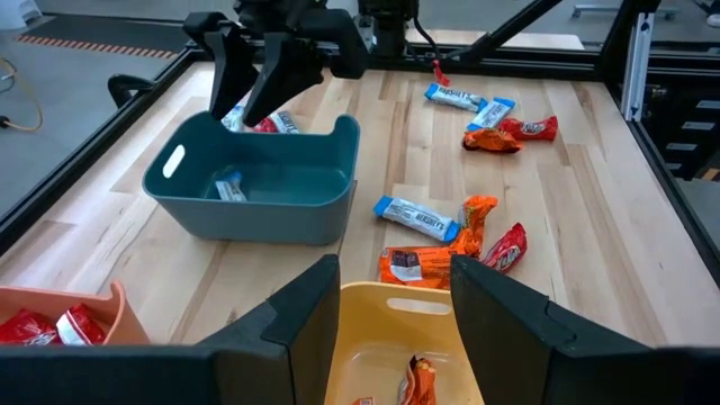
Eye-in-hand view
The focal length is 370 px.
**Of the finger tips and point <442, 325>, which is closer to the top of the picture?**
The finger tips are nearer the top of the picture than point <442, 325>.

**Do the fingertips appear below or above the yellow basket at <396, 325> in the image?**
In the image, the fingertips are above the yellow basket at <396, 325>.

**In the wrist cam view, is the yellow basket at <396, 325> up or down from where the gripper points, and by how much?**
Approximately 5.2 inches down.

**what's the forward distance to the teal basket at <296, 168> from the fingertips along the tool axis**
13.6 inches or so.

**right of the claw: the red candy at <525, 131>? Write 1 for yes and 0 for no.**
1

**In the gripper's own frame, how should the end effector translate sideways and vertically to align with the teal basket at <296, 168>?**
Move the gripper 3.7 inches to the left and 2.2 inches down.

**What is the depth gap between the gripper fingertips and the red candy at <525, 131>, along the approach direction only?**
Approximately 15.5 inches.

